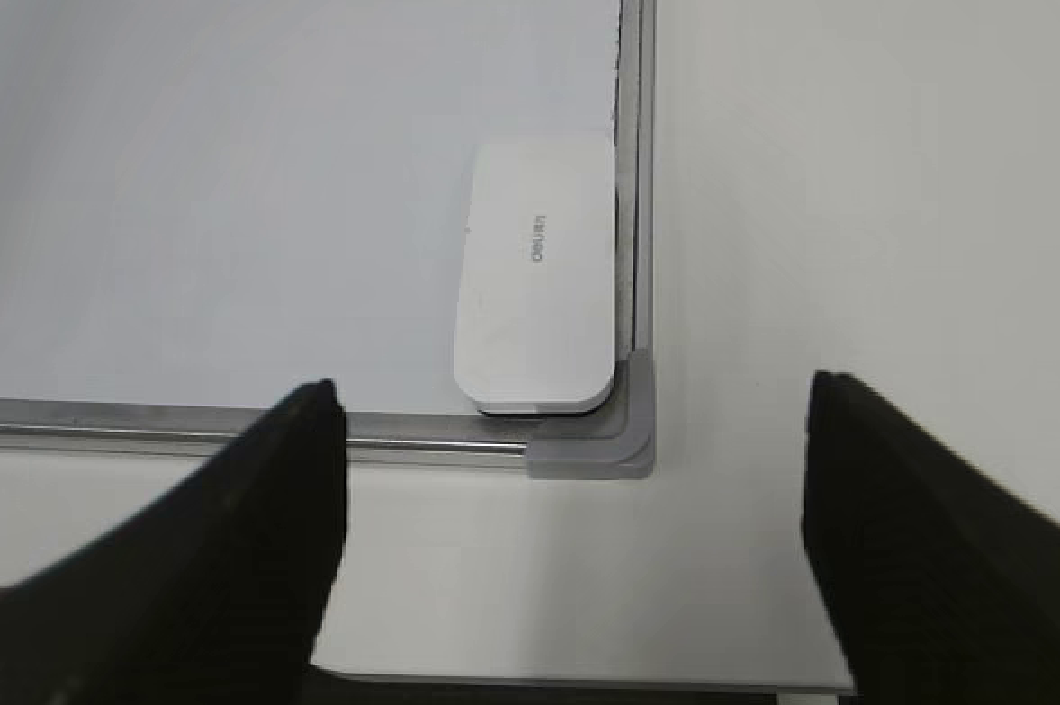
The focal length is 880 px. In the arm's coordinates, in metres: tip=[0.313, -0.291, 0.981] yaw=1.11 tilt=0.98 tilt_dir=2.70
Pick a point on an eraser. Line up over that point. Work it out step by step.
Eraser: pixel (537, 276)
Spot straight below the gripper: (584, 661)
Gap right in the image ≈ -0.015 m
Gap up in the image ≈ 0.136 m
Image right, in the arm's axes = (cos(yaw), sin(yaw)) = (cos(1.11), sin(1.11)) = (0.445, 0.896)
Image up, in the arm's axes = (-sin(yaw), cos(yaw)) = (-0.896, 0.445)
Move = gap right * image right + gap up * image up = -0.015 * (0.445, 0.896) + 0.136 * (-0.896, 0.445) = (-0.129, 0.047) m
New position = tip + move = (0.313, -0.291) + (-0.129, 0.047) = (0.184, -0.244) m
Length of the move = sqrt((-0.129)^2 + 0.047^2) = 0.137 m
Lined up before the move (within 0.02 m)? 0.137 >= 0.02, so no
